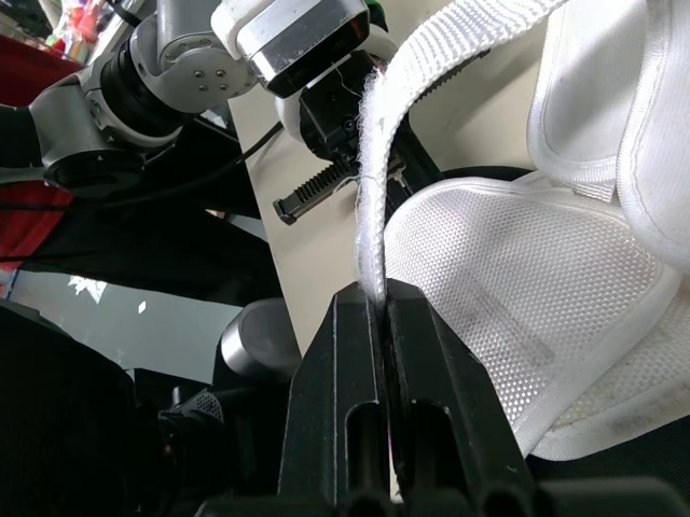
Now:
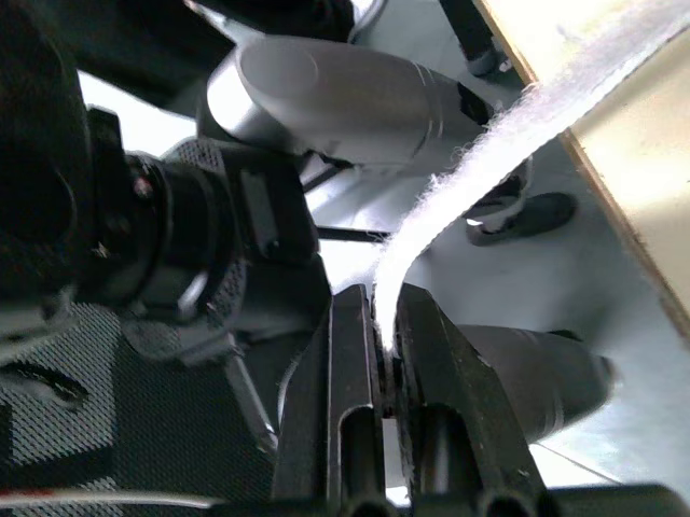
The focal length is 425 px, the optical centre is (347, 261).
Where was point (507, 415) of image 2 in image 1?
on the gripper
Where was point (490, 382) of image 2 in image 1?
on the gripper
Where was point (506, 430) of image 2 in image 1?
on the gripper
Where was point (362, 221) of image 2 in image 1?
hidden
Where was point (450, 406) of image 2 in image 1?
on the gripper
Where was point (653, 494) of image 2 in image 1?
on the gripper
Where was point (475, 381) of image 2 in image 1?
on the gripper
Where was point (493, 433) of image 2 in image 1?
on the gripper
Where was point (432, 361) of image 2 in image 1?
on the gripper
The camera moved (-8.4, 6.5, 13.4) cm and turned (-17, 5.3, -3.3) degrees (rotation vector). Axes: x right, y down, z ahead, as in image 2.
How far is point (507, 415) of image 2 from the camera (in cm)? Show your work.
Match in image 1: it moves with the camera, so can't triangulate
Estimated depth ~ 6.7 cm
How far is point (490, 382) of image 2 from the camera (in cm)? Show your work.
Match in image 1: it moves with the camera, so can't triangulate
Estimated depth ~ 7.2 cm
